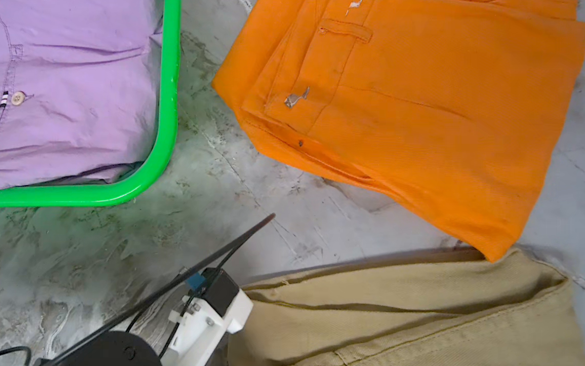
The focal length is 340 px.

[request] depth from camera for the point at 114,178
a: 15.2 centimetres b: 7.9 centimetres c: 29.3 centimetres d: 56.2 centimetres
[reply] c
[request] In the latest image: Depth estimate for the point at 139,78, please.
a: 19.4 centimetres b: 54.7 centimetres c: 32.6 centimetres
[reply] c
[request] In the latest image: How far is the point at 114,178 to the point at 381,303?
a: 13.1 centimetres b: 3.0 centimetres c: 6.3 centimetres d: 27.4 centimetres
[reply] d
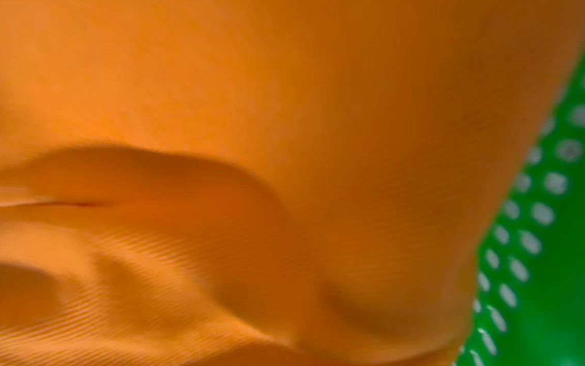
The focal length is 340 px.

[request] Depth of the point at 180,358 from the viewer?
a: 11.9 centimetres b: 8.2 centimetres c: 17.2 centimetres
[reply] a
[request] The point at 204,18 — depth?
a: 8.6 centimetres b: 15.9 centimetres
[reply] a
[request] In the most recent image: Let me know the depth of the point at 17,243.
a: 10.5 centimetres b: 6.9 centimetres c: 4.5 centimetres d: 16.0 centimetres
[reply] a
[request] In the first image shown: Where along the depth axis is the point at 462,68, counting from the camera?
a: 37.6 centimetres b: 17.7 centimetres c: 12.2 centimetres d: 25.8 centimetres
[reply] a
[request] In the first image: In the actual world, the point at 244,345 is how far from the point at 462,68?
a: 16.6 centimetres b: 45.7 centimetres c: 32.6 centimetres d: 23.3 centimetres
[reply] c
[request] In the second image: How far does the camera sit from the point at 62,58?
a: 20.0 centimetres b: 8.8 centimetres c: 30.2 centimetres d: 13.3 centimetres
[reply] b
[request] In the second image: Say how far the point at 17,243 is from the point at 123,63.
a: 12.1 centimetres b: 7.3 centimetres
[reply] b
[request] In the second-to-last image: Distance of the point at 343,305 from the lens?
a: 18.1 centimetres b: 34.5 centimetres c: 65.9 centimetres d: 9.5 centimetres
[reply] b
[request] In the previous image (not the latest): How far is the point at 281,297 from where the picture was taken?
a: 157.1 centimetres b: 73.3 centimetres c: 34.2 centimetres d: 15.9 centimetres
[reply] c
